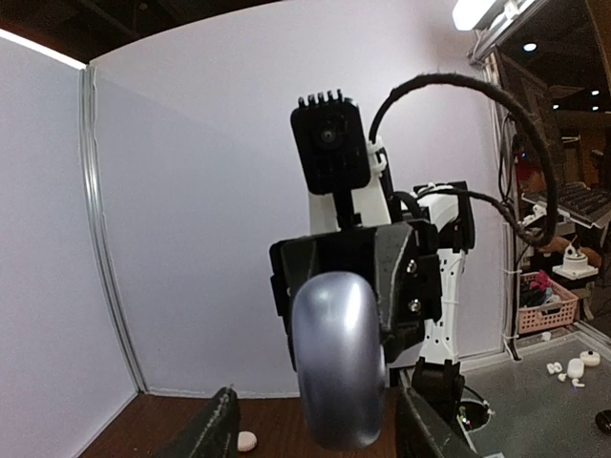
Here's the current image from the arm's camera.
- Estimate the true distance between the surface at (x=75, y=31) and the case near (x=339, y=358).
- roughly 3228 millimeters
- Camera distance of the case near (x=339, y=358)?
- The camera is 85 millimeters from the case near (x=339, y=358).
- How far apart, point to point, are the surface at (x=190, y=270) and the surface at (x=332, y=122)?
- roughly 671 millimeters
